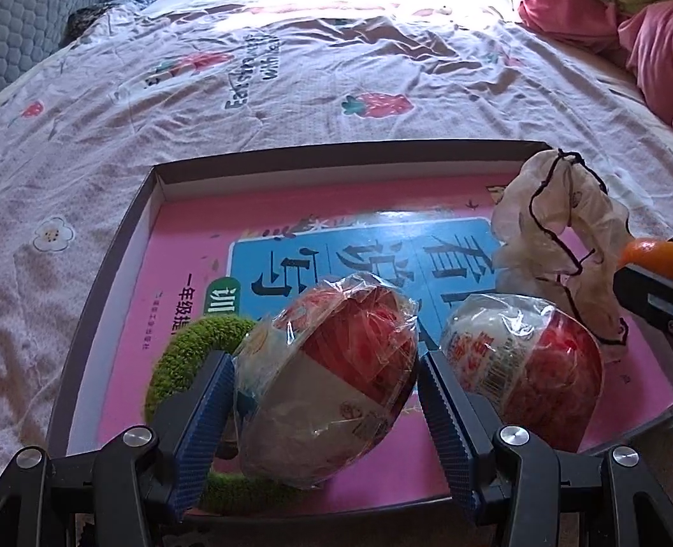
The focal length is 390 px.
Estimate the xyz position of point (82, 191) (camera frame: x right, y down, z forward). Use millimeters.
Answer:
(-205, -64, 265)

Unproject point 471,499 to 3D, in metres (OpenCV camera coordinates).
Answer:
(0.026, 0.044, 0.064)

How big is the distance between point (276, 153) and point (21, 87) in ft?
1.917

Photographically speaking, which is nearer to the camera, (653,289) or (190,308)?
(653,289)

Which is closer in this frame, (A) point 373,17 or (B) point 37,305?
(B) point 37,305

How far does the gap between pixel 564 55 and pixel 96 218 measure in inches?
30.99

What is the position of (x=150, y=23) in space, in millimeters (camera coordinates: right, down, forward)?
(-403, -539, 657)

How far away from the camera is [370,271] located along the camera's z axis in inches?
8.59

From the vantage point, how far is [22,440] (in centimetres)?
14.4

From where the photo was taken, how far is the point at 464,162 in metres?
0.276

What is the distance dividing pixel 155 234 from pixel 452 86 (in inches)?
14.36

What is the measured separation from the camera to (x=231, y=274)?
221mm

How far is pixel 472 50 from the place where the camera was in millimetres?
502

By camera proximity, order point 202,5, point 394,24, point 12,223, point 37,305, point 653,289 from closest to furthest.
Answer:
point 653,289
point 37,305
point 12,223
point 394,24
point 202,5

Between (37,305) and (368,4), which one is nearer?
(37,305)

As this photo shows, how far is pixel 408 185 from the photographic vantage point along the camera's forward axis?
0.273 meters

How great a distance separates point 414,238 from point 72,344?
0.198 metres

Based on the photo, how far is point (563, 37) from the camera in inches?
25.32

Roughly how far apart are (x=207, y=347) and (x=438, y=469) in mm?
102

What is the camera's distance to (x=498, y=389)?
0.127m

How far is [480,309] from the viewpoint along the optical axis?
0.150 meters

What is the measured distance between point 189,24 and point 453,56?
0.491 meters

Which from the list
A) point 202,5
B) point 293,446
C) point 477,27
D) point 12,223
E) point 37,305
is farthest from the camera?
point 202,5
